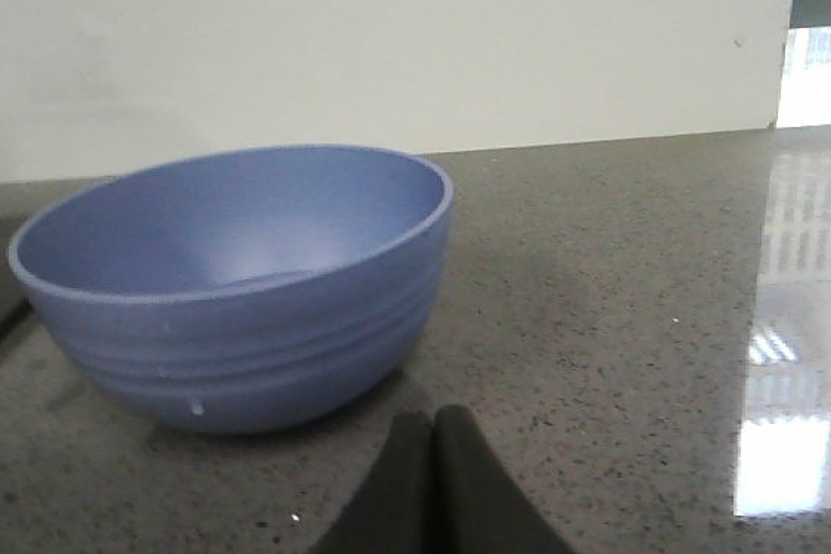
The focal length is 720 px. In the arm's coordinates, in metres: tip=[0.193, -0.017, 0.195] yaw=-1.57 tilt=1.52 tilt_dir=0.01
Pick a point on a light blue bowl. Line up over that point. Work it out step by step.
Light blue bowl: at (238, 322)
Going straight down, the gripper lands: below the picture
Gap right in the picture ≈ -0.055 m
Gap up in the picture ≈ 0.078 m
Picture right, in the arm's axes = (cos(yaw), sin(yaw)) = (cos(-1.57), sin(-1.57)) = (0.001, -1.000)
Picture up, in the arm's axes = (-sin(yaw), cos(yaw)) = (1.000, 0.001)
Move = gap right * picture right + gap up * picture up = -0.055 * (0.001, -1.000) + 0.078 * (1.000, 0.001) = (0.078, 0.055) m
Target = tip + move = (0.193, -0.017) + (0.078, 0.055) = (0.271, 0.038) m
Length of the move = sqrt(0.078^2 + 0.055^2) = 0.095 m
Lined up already (within 0.02 m)? 0.095 >= 0.02, so no
